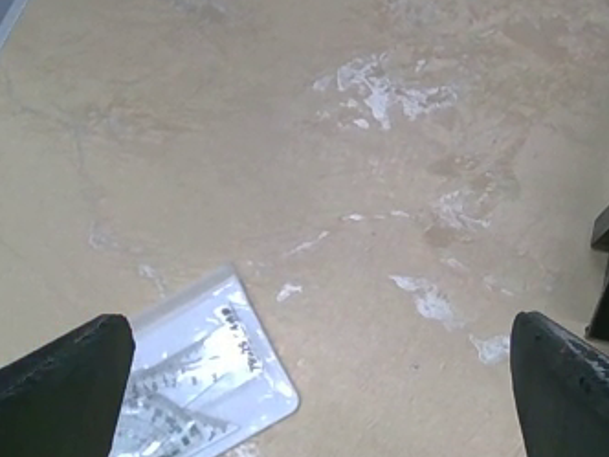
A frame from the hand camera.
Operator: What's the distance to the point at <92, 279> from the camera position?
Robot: The depth of the point at <92, 279> is 38.4 cm.
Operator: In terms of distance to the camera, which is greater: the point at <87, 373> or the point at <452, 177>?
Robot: Of the point at <87, 373> and the point at <452, 177>, the one sitting further away is the point at <452, 177>.
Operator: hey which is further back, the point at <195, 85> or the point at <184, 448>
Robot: Depth comparison of the point at <195, 85> and the point at <184, 448>: the farther is the point at <195, 85>.
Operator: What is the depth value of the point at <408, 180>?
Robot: In camera coordinates, the point at <408, 180> has a depth of 37.2 cm.
